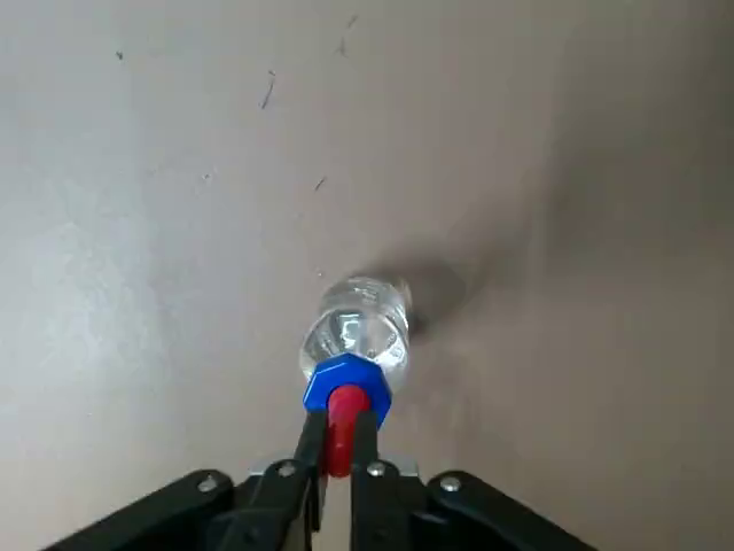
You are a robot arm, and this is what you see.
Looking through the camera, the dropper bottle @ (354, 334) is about 212 mm away.
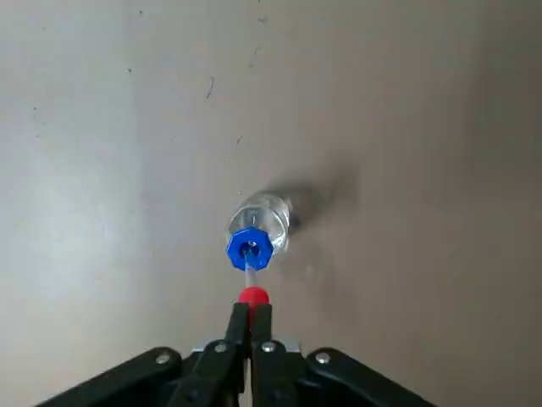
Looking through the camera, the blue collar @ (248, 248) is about 262 mm away.
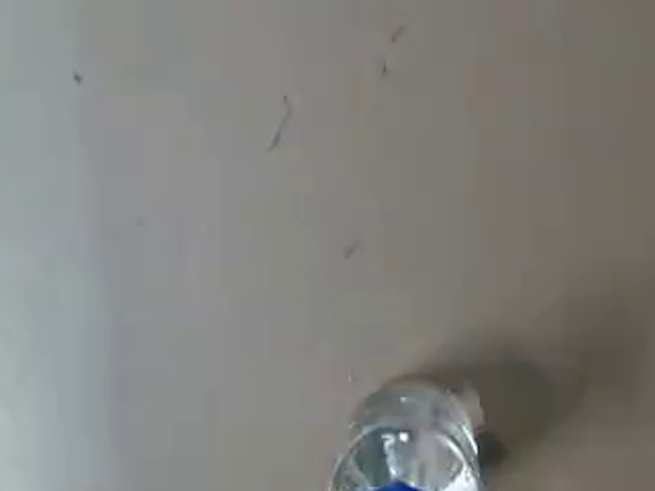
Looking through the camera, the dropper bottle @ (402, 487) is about 238 mm away.
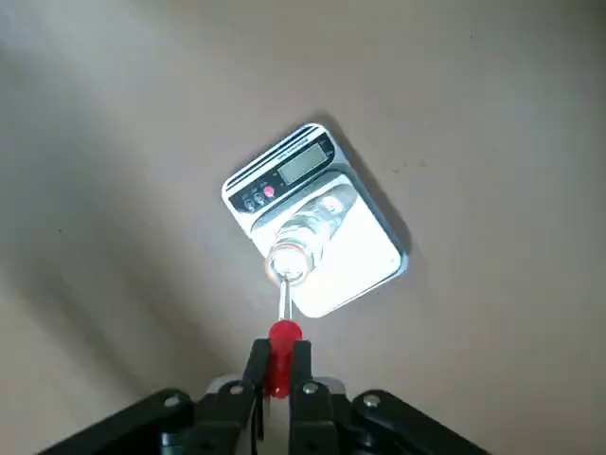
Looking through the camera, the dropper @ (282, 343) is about 152 mm away.
